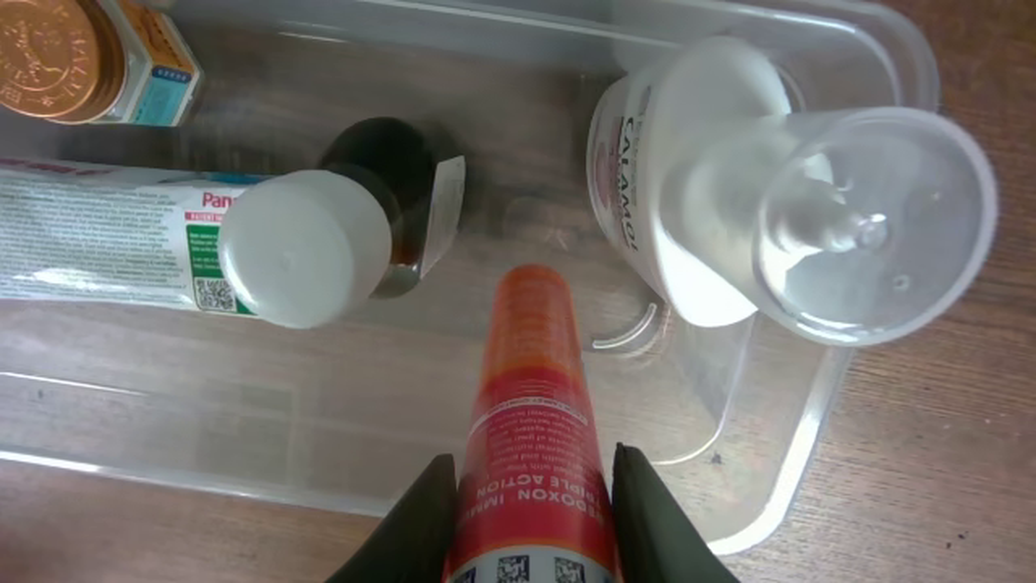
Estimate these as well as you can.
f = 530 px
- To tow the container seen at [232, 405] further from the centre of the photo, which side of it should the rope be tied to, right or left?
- Left.
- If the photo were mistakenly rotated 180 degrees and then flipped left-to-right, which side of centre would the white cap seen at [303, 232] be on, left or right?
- Left.
